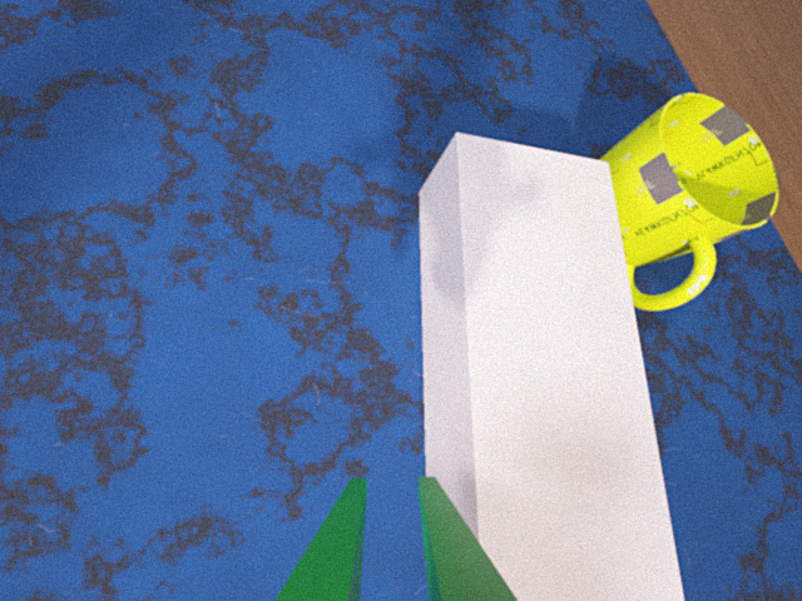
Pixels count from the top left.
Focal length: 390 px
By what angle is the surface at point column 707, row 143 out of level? Approx. 89 degrees
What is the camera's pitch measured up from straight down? Approx. 22 degrees
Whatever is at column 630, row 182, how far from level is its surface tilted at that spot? Approx. 89 degrees
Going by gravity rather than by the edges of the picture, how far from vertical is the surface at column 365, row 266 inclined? Approx. 90 degrees
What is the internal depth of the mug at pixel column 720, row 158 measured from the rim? Approx. 9 centimetres
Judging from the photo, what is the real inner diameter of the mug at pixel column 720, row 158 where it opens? Approx. 9 centimetres
